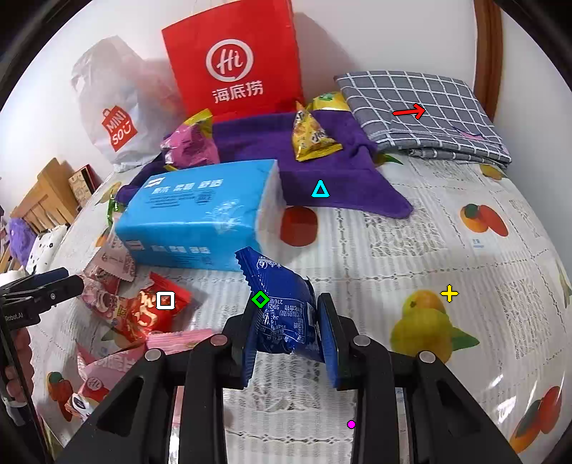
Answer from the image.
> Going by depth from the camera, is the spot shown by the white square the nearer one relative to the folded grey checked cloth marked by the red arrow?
yes
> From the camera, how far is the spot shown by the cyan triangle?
211 millimeters
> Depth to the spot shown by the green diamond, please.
95 millimeters
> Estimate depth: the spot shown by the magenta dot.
97 millimeters
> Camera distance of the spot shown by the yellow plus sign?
143 millimeters
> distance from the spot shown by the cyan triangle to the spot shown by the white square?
172 millimeters
